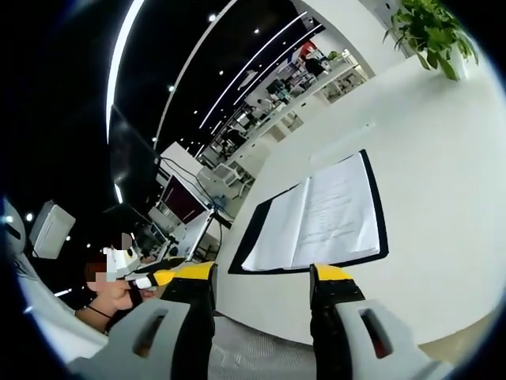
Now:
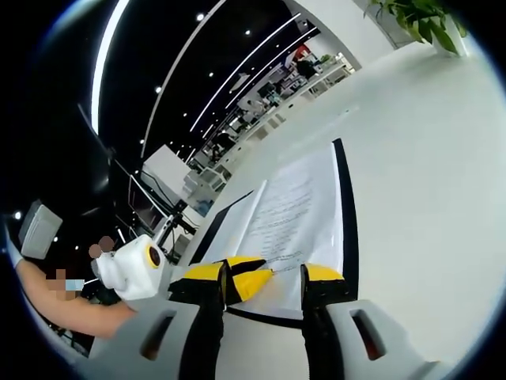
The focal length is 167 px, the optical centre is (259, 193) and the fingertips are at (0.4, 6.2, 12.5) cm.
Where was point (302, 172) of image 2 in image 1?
[340, 172]
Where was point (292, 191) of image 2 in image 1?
[335, 186]
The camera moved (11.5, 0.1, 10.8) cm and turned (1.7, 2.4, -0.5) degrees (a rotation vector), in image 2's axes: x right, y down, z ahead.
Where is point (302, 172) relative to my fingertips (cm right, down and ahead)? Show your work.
Same point in image 1: (340, 172)
Lens distortion: too large to triangulate
Depth by eye ≈ 30.7 cm
Right of the camera ≈ 8.0 cm
Down from the camera ≈ -4.0 cm
From the fingertips = (right, down, depth) - fingertips = (8.0, -4.0, 30.7) - (0.4, 6.2, 12.5) = (7.6, -10.2, 18.2) cm
Between the fingers? no
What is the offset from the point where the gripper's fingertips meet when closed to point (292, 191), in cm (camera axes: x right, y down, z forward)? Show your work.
Same point in image 1: (335, 186)
Lens distortion: too large to triangulate
Depth by eye ≈ 28.6 cm
Right of the camera = (x - centre x) × depth / focal length = (292 - 259) × 28.6 / 167 = 5.7 cm
Down from the camera = (y - centre y) × depth / focal length = (191 - 193) × 28.6 / 167 = -0.3 cm
From the fingertips = (right, down, depth) - fingertips = (5.7, -0.3, 28.6) - (0.4, 6.2, 12.5) = (5.3, -6.5, 16.1) cm
Between the fingers? no
